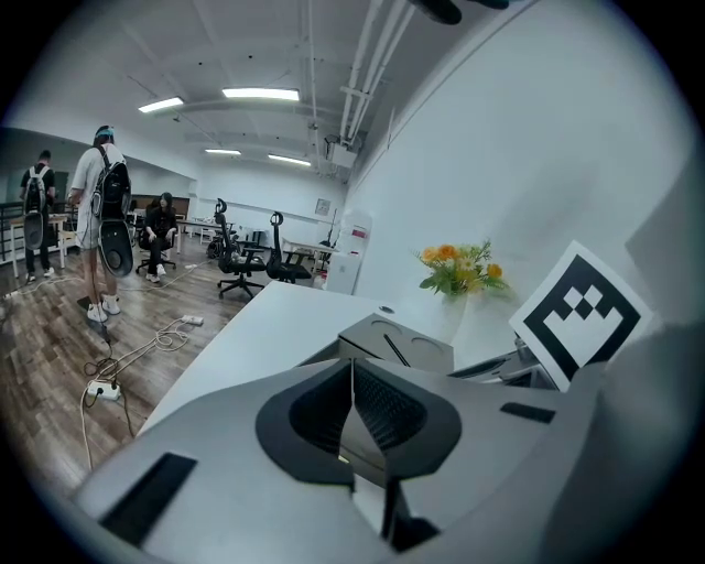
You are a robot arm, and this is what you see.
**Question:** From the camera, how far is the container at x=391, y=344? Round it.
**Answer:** Somewhere near 0.3 m.

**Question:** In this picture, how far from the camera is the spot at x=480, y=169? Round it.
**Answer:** Roughly 0.4 m from the viewpoint.

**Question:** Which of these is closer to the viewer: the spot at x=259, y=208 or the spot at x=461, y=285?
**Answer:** It looks like the spot at x=461, y=285 is nearer.

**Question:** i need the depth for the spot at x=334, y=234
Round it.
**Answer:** It's roughly 4.7 m from the lens.

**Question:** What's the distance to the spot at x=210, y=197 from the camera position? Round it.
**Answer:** It's 3.9 m away.

